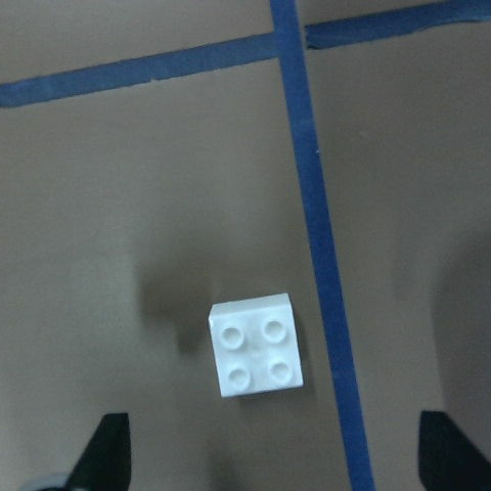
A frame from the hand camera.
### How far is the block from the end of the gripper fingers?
1.3 inches.

